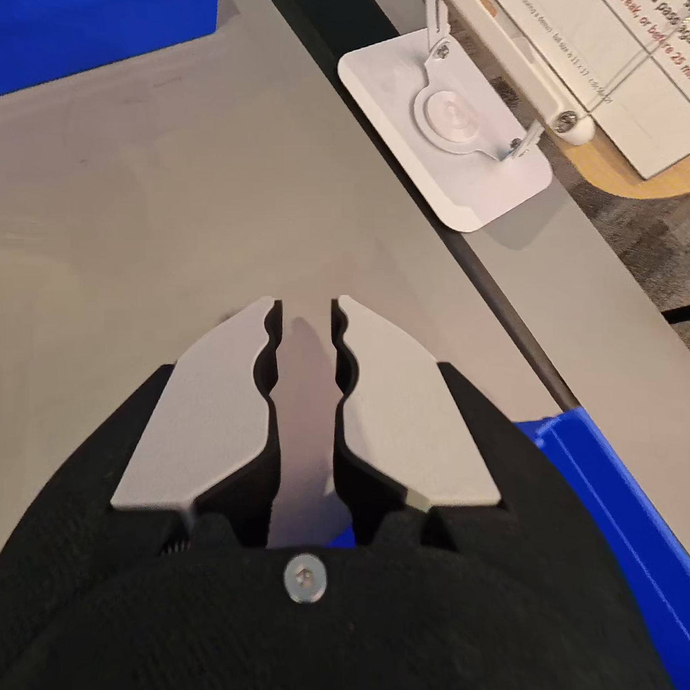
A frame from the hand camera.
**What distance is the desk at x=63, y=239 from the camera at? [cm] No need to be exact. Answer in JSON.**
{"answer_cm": 25}

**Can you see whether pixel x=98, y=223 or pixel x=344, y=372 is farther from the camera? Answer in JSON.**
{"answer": "pixel x=98, y=223"}

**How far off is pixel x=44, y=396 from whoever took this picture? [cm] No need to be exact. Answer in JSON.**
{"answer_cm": 23}

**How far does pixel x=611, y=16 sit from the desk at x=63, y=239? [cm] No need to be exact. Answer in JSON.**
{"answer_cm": 37}

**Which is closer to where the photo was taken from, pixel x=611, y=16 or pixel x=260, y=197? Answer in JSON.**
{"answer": "pixel x=611, y=16"}

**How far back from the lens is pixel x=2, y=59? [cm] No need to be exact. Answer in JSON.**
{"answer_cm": 23}

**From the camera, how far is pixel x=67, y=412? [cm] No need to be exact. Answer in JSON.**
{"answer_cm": 23}

